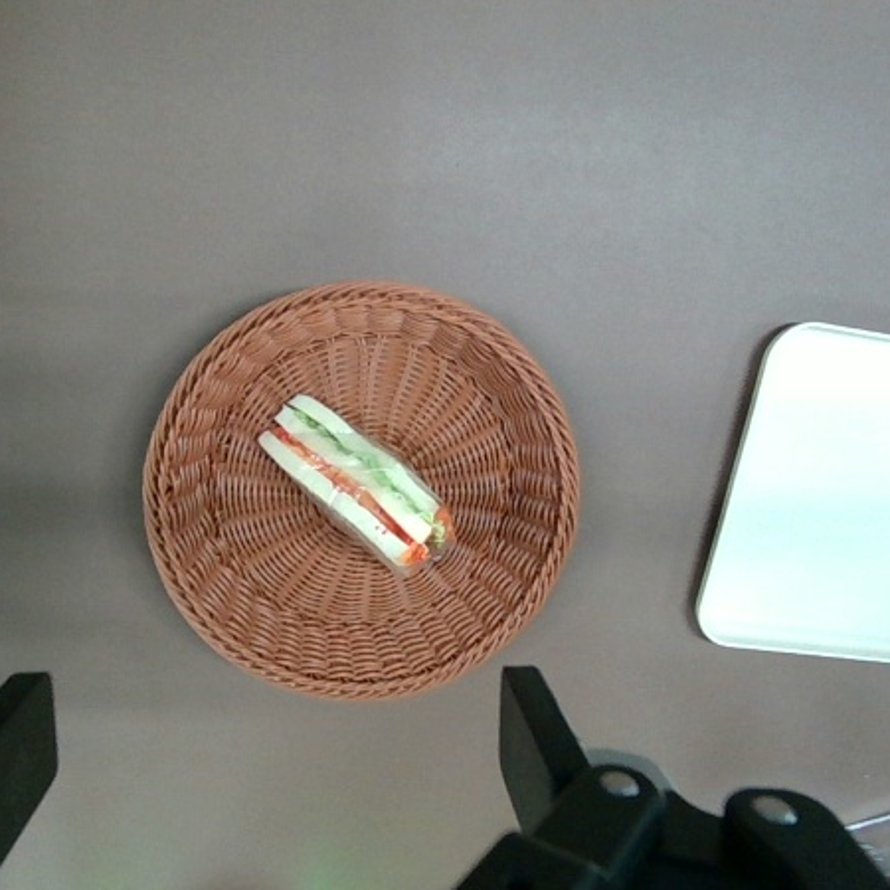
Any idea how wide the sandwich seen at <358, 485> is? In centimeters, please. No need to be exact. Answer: Something like 5 centimeters.
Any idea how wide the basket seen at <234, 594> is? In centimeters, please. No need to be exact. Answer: Something like 29 centimeters.
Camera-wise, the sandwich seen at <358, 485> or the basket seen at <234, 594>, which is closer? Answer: The sandwich.
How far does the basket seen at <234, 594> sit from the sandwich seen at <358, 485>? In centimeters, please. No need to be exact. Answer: 15 centimeters or so.
